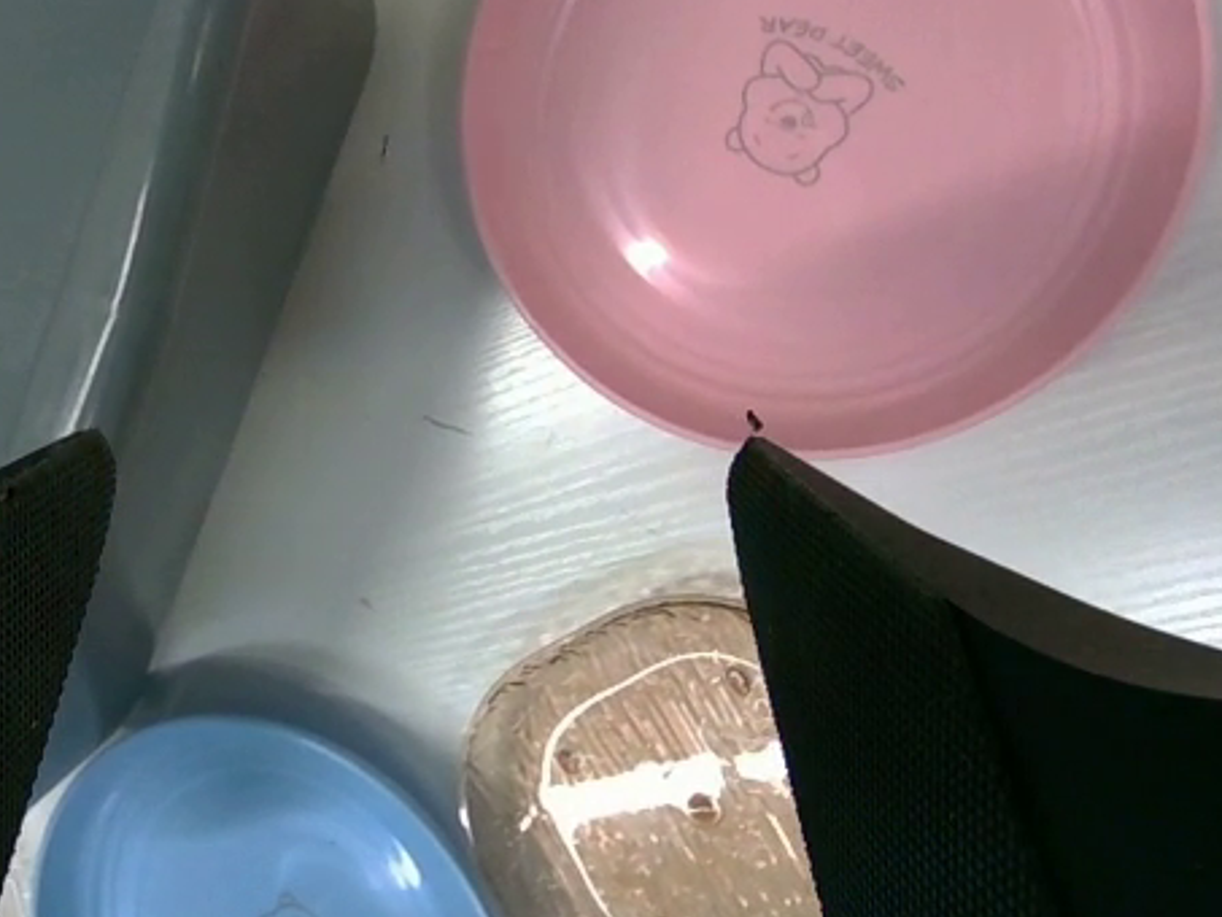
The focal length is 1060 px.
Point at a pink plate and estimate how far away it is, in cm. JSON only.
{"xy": [840, 74], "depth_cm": 30.8}
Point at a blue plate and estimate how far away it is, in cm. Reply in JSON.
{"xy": [214, 848], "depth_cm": 40.1}
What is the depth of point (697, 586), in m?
0.33
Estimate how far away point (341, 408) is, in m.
0.37
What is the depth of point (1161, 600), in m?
0.29
